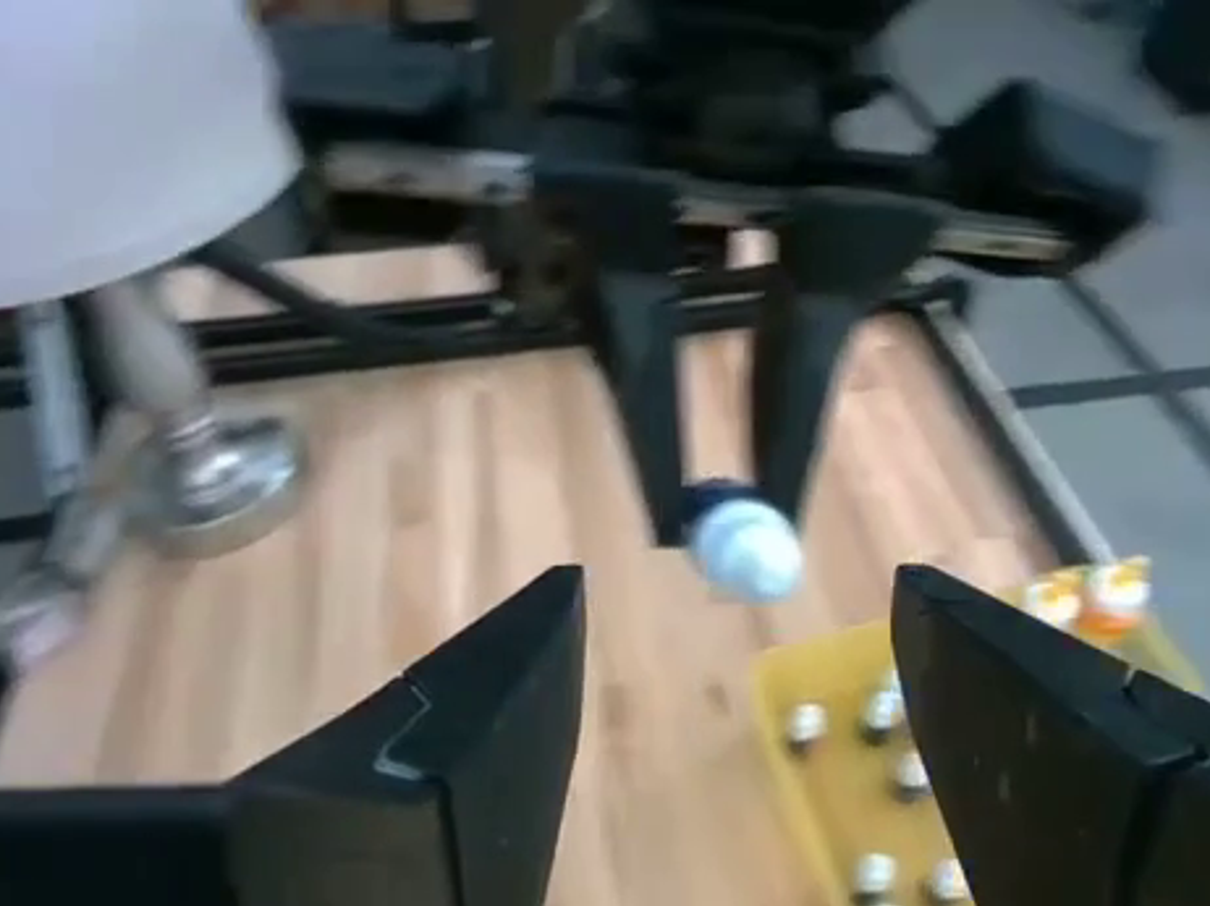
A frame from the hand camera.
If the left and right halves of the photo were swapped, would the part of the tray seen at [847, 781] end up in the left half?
Yes.
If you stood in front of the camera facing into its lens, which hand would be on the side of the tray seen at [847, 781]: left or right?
Left.
